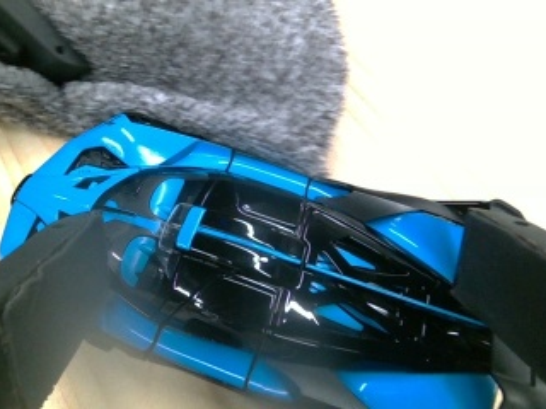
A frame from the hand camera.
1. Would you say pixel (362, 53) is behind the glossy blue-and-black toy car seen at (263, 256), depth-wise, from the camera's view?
Yes
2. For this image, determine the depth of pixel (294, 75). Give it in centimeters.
12.6 cm
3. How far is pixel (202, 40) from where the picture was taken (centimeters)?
11.9 cm
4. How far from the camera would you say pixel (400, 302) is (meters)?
0.092 m
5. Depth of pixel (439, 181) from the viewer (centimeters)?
14.1 cm
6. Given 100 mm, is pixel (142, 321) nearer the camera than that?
Yes
